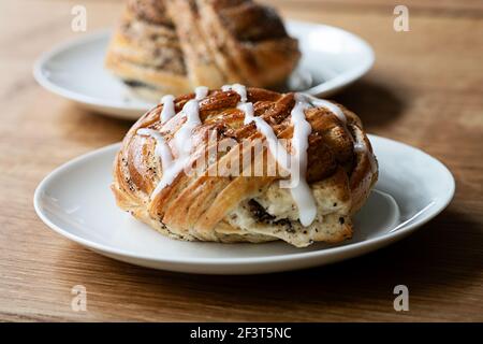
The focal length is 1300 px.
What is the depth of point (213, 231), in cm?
52.5
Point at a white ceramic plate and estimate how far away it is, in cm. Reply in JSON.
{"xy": [144, 245], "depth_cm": 54.1}
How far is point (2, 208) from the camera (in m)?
0.605
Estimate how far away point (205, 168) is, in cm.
52.1
